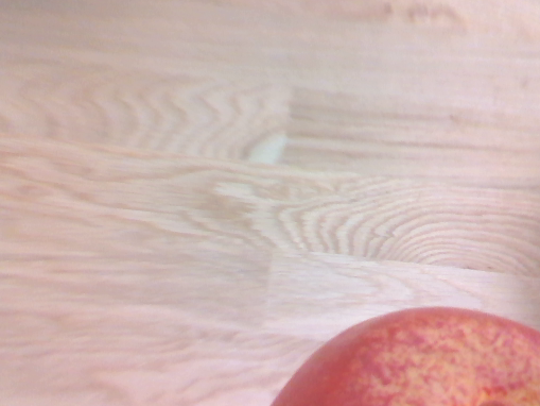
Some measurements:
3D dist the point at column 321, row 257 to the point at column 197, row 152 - 3.8 inches
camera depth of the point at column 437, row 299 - 15.1 inches
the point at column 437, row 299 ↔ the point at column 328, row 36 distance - 6.8 inches
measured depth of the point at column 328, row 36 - 15.7 inches
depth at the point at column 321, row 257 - 15.1 inches
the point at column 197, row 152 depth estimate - 15.2 inches
